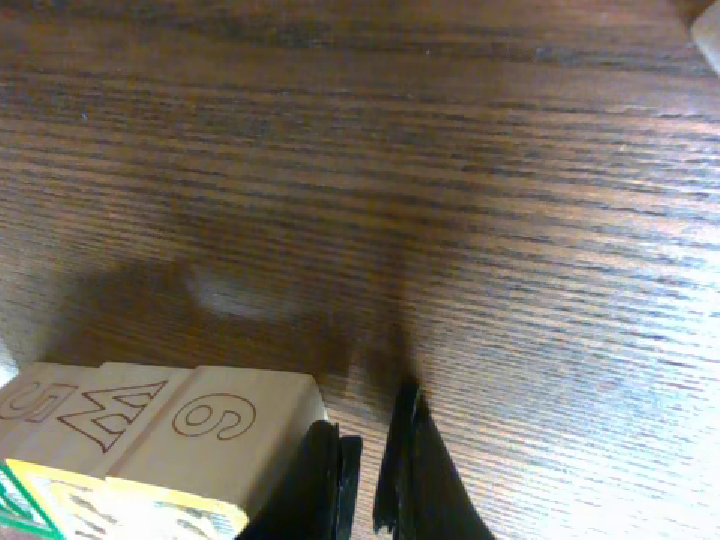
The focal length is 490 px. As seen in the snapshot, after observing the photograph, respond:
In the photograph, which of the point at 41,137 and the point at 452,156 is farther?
the point at 41,137

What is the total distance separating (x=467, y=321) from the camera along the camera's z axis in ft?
0.267

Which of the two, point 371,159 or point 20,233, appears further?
point 20,233

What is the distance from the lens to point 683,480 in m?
0.085

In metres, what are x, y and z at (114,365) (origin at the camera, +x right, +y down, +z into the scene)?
(-0.062, 0.024, 0.120)

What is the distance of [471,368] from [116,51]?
79 millimetres

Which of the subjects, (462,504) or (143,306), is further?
(143,306)

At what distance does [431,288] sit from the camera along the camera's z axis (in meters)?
0.080

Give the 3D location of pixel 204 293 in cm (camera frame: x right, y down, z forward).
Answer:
(-3.1, 0.5, 9.7)

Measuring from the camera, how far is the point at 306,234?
0.082 meters

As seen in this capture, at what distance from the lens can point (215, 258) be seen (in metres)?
0.091

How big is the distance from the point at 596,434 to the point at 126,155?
96 mm

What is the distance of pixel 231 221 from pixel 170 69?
2.6 centimetres

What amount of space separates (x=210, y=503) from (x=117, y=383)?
0.048 m

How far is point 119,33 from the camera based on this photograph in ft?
0.240

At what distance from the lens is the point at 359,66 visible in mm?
65

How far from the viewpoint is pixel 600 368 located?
7.8 cm

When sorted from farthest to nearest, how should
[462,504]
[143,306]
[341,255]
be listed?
[143,306] → [341,255] → [462,504]

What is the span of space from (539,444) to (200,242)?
0.073 meters

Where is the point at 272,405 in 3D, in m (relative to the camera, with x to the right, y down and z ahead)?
(-0.017, 0.026, 0.094)

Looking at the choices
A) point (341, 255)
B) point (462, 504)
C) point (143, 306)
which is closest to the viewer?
point (462, 504)

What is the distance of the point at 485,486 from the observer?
10.1cm

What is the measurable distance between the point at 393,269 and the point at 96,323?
7.8 cm
